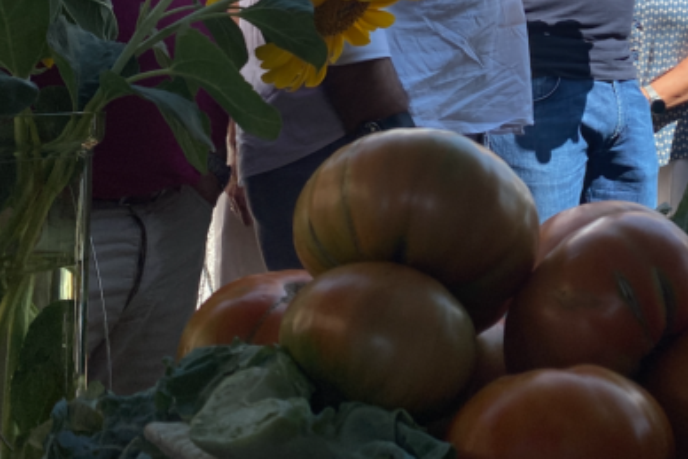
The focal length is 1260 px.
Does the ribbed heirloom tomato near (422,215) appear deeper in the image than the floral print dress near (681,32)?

no

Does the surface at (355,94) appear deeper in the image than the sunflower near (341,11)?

yes

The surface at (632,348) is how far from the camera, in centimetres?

It's about 71.8 centimetres away.

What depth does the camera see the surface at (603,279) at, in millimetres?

Looks like 721 millimetres.

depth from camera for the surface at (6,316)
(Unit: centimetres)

Somewhere near 74.0 centimetres.

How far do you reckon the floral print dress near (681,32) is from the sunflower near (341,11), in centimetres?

The distance is about 119.0 centimetres.

